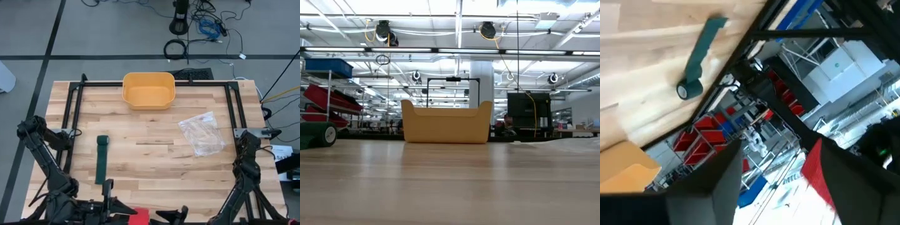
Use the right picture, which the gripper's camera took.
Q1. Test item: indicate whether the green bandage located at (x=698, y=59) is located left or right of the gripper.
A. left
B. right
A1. A.

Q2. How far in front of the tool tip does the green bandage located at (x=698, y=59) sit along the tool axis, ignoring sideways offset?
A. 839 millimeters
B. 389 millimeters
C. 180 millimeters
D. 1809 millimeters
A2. B.

